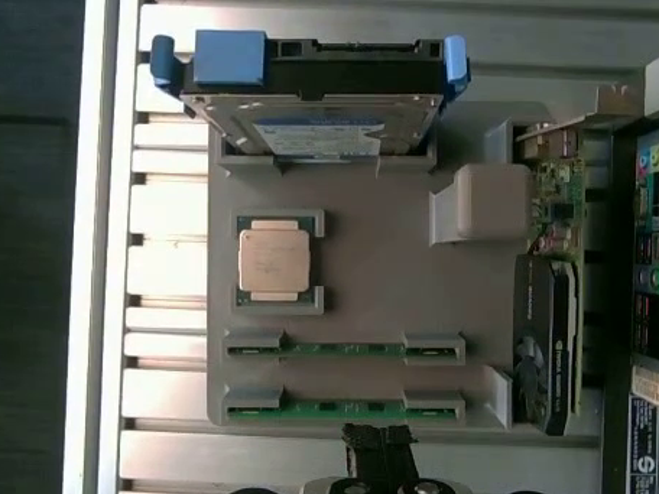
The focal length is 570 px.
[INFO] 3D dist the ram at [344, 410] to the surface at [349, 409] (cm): 0.3
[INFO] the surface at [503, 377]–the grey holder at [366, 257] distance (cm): 10.9
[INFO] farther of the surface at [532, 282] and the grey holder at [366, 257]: grey holder at [366, 257]
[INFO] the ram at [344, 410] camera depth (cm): 34.4
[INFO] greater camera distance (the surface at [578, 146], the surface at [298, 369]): surface at [298, 369]
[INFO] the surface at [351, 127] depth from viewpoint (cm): 26.1
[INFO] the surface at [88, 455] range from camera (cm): 37.7
